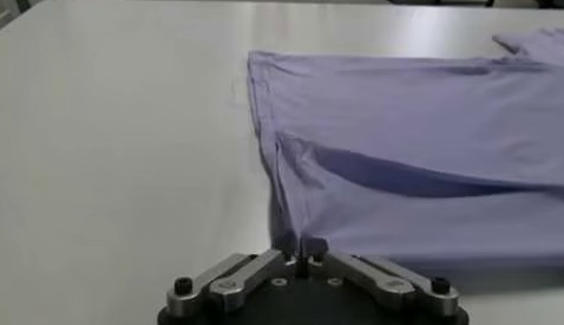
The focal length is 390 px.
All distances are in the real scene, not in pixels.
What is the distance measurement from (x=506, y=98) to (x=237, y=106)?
27.2 centimetres

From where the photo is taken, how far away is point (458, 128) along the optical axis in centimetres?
34.8

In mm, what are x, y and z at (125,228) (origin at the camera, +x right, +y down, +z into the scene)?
(-101, 43, 251)

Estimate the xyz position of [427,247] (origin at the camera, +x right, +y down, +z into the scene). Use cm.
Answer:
(9.5, 5.5, 25.8)

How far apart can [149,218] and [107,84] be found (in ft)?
0.671

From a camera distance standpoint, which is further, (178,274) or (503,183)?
(503,183)

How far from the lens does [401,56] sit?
1.597ft

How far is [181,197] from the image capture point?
0.275 metres

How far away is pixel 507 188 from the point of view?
0.289 meters

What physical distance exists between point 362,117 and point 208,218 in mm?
175

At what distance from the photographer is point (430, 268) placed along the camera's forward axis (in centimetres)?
25.5

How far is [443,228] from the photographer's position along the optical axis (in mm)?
268

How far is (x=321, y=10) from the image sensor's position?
0.618m

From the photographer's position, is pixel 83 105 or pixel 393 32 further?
pixel 393 32

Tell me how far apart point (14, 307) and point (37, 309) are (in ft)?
0.040

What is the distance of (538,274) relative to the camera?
26.0 cm

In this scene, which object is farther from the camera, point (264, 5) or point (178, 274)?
point (264, 5)

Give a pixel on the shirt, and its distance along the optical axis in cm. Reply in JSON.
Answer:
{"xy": [464, 150], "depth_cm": 31.8}
